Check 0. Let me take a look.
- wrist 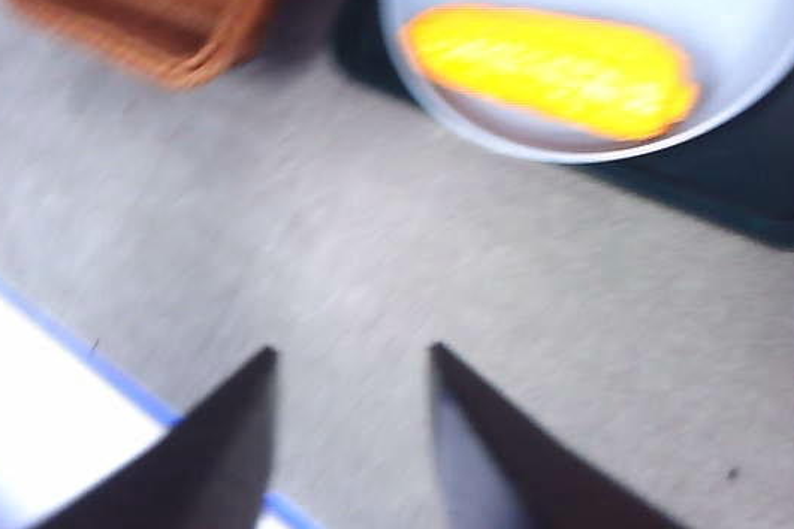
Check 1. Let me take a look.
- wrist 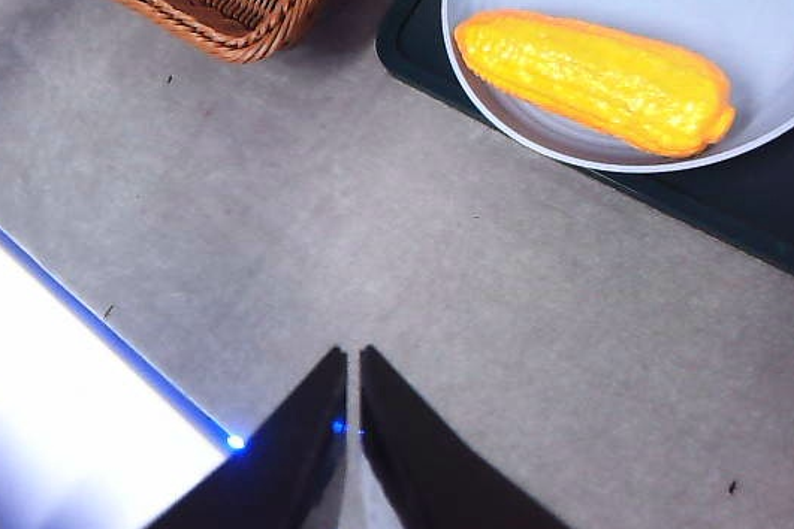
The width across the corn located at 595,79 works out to 5 cm.
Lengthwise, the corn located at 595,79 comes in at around 14 cm.
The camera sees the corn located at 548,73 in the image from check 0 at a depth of 30 cm.
